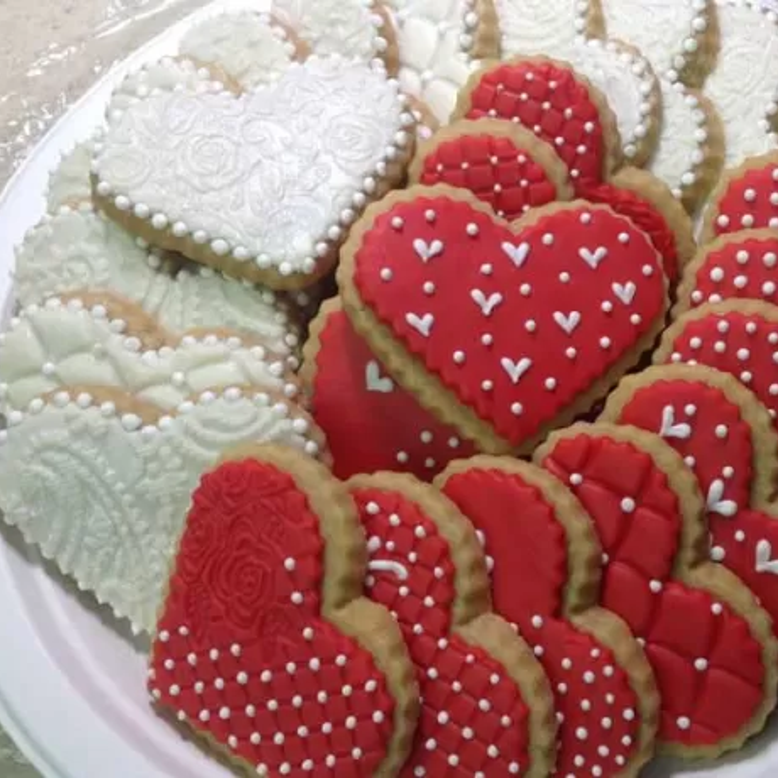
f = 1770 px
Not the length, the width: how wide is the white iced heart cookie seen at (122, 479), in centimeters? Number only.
7.6
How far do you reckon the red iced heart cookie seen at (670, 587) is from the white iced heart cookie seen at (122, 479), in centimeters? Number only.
13.4
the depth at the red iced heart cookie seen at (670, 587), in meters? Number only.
0.406
